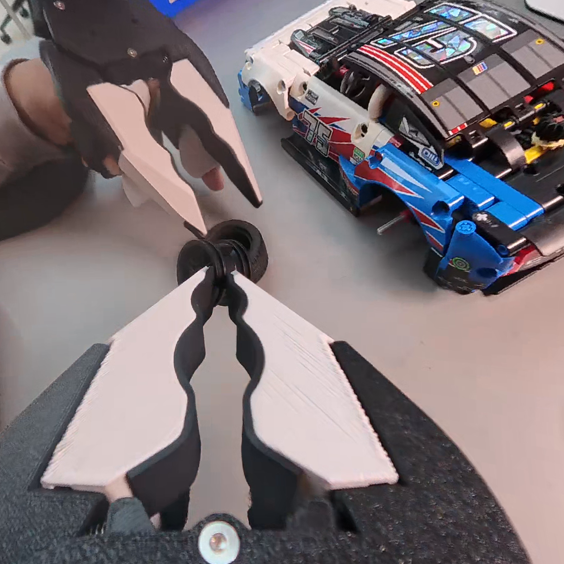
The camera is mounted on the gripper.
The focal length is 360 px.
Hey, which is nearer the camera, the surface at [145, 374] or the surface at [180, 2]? The surface at [145, 374]
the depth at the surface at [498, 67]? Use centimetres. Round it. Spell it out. Twenty centimetres
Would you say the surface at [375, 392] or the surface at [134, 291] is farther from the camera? The surface at [134, 291]
